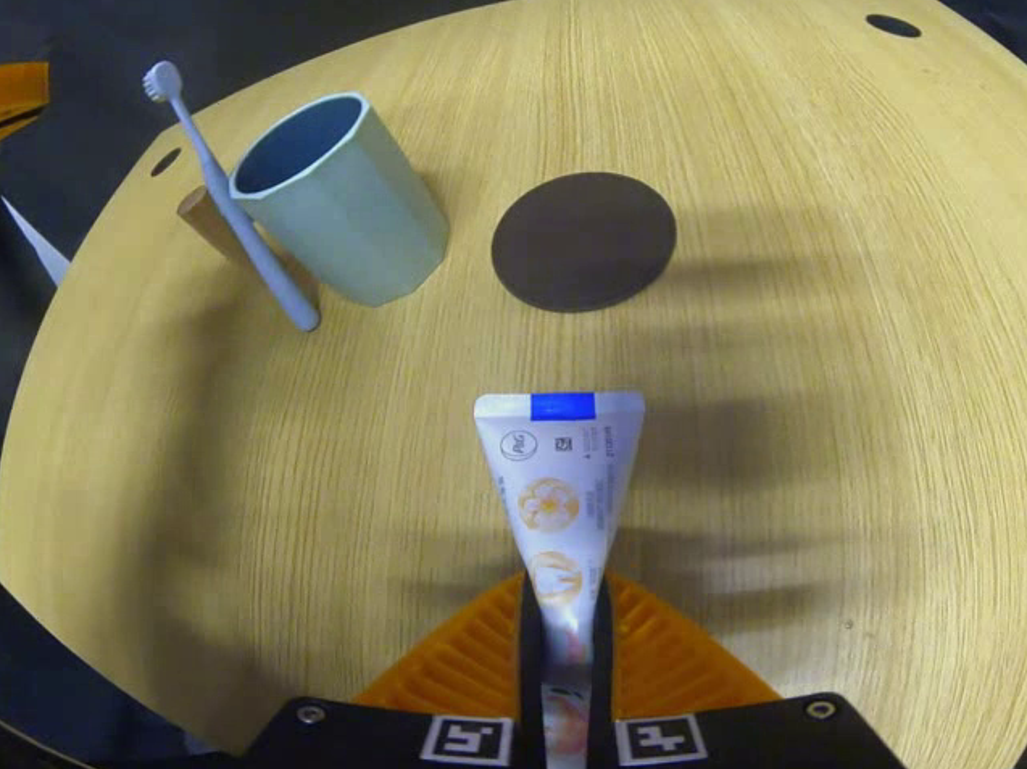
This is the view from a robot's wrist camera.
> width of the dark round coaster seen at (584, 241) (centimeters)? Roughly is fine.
roughly 9cm
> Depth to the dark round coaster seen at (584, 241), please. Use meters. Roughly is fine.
About 0.24m from the camera.
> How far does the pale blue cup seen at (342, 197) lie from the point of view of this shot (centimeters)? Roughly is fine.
It's about 19cm away.
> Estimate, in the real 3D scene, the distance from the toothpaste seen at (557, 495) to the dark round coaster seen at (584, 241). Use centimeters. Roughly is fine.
approx 17cm
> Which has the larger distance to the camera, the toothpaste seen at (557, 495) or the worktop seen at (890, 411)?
The worktop sits farther back.
